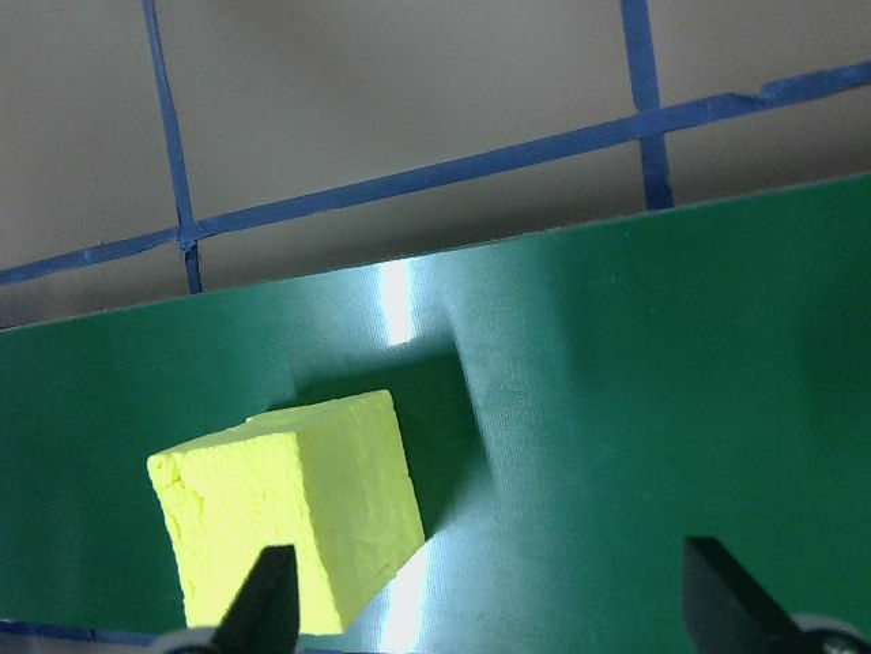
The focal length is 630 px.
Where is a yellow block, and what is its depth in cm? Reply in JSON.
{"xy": [313, 477], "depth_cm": 18.4}
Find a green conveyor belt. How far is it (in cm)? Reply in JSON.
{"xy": [623, 387], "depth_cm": 19.9}
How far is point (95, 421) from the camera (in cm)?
27.9
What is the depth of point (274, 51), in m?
0.31
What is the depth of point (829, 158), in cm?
23.4
